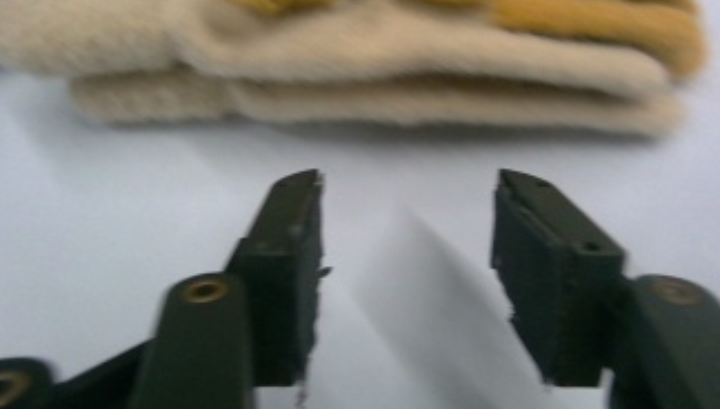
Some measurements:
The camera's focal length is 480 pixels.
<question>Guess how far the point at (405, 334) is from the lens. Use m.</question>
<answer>0.12 m.</answer>
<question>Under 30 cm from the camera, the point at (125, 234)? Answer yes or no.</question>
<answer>Yes.</answer>
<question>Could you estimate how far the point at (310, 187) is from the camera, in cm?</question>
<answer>9 cm.</answer>
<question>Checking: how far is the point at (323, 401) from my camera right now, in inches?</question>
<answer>4 in.</answer>
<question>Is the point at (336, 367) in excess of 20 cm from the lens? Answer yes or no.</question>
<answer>No.</answer>
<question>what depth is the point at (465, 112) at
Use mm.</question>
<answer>133 mm.</answer>
